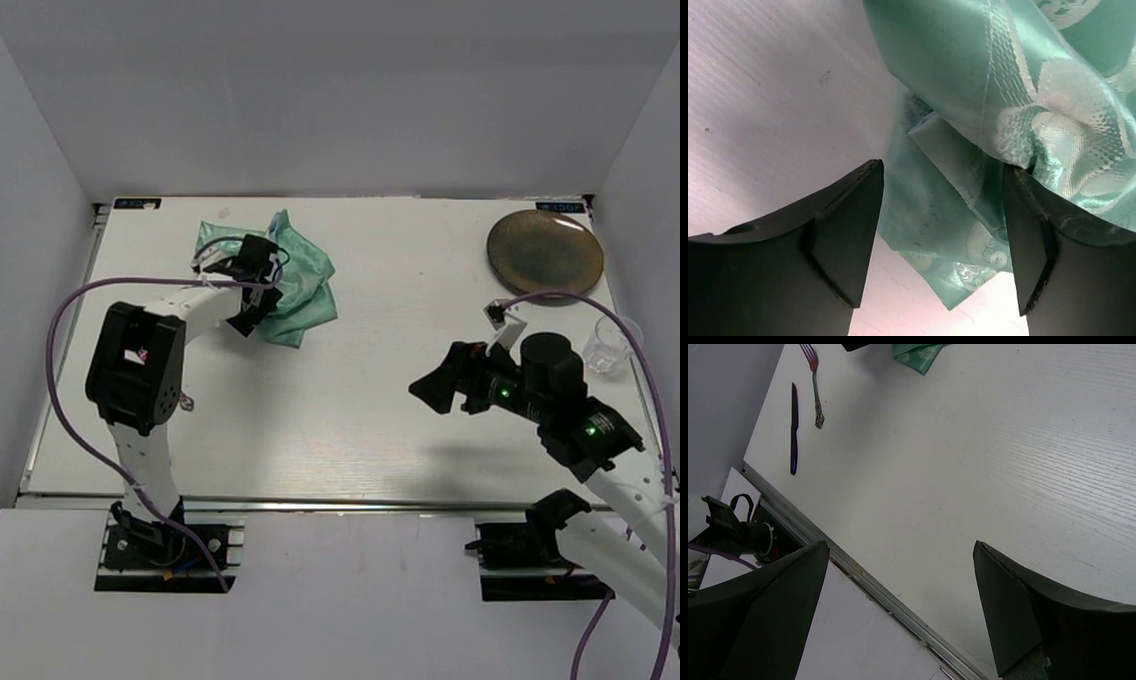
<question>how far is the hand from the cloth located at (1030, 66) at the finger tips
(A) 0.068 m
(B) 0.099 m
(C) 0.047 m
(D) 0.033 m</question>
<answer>(A) 0.068 m</answer>
